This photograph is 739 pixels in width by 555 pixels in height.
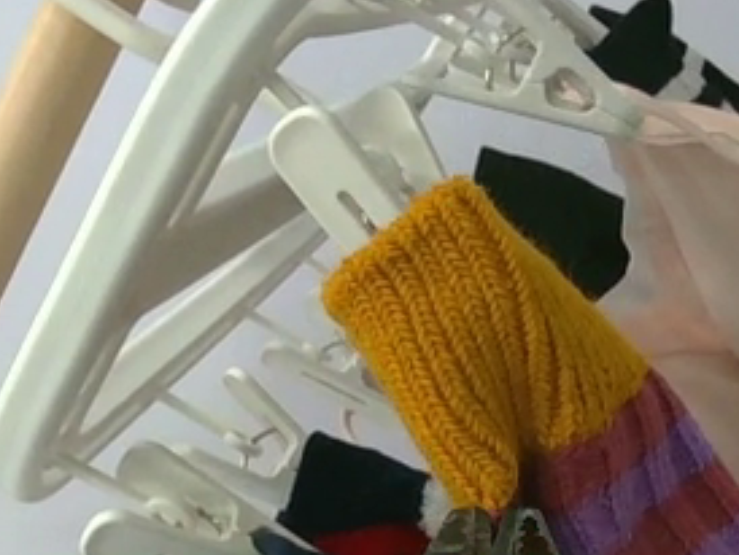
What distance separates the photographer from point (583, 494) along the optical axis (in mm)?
146

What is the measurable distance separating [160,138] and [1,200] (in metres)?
0.188

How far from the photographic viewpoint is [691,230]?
329 mm

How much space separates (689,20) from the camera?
718 millimetres

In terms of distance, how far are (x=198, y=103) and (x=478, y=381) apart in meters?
0.082

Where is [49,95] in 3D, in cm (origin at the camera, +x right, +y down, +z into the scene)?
(-10.2, -5.7, 36.2)

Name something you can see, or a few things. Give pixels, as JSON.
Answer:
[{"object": "hanger", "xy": [192, 106]}]

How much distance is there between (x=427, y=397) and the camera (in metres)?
0.147

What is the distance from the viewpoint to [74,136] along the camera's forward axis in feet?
1.229

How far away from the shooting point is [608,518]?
0.146 metres

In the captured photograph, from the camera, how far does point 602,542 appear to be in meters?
0.144

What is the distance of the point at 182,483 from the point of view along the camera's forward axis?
246mm

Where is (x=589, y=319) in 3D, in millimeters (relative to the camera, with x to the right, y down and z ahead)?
(33, 6, 154)

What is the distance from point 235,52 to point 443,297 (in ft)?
0.243
